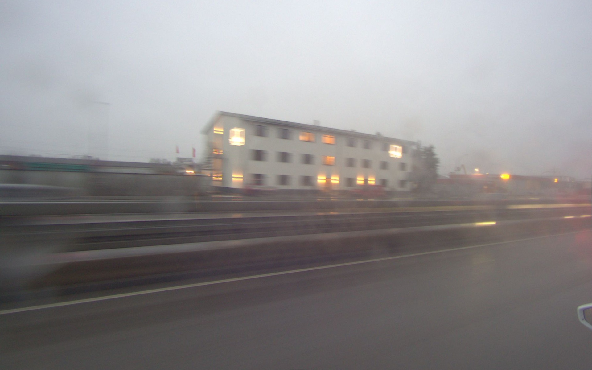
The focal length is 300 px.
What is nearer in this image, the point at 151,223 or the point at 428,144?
the point at 151,223

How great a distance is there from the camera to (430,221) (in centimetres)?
911

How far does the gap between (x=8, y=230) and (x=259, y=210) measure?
13.1ft

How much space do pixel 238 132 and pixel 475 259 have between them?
3327 cm

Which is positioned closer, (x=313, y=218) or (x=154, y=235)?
(x=154, y=235)

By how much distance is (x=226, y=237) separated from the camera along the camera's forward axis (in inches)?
238

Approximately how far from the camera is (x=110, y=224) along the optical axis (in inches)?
204

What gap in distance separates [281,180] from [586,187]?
32743mm

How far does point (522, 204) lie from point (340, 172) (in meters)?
32.7

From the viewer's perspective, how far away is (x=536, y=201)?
13560mm

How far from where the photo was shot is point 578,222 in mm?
9010

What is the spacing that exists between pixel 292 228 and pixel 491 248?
16.1ft

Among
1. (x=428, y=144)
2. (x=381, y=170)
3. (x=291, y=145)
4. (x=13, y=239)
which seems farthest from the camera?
(x=428, y=144)

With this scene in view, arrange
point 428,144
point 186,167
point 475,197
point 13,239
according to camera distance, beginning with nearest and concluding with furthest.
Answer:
1. point 13,239
2. point 475,197
3. point 186,167
4. point 428,144

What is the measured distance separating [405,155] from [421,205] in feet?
154

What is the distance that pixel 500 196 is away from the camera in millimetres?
11682

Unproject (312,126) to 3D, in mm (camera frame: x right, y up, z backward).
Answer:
(1913, 8148, -42124)

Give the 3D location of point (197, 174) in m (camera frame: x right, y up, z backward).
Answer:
(-9.89, 1.23, -29.88)

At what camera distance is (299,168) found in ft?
135

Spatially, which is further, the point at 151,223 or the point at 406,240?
the point at 406,240

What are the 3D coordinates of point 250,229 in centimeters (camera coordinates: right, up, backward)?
(-97, -81, -613)

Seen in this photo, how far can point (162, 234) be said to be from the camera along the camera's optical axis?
5.33 meters

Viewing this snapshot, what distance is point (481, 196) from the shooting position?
36.6 feet
